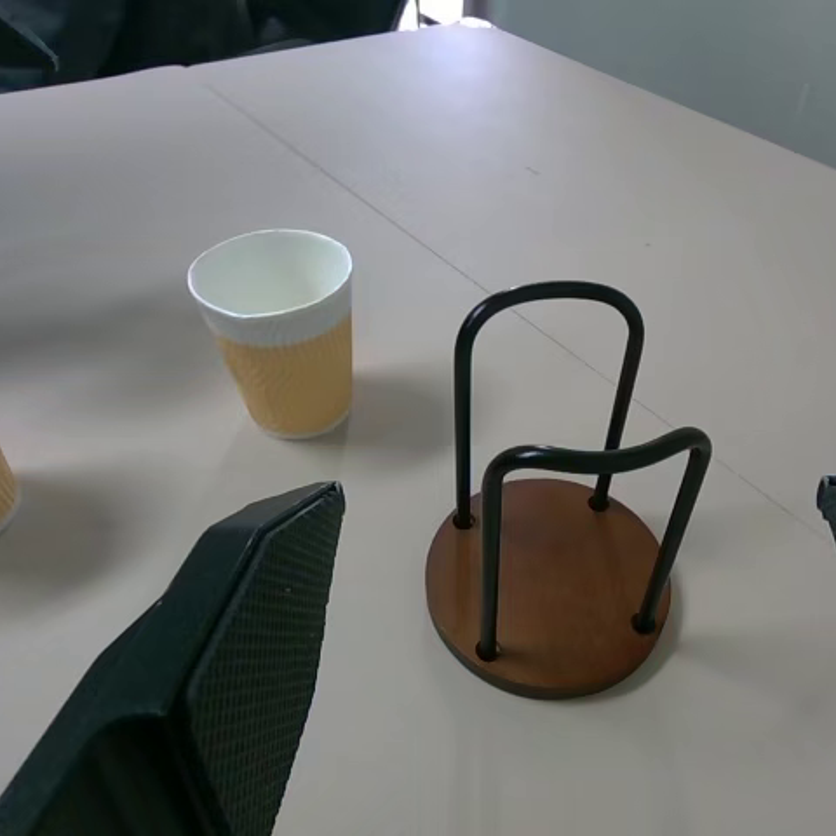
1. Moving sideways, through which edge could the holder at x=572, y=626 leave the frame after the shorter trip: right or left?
Right.
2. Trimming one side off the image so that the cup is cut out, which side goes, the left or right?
Left.
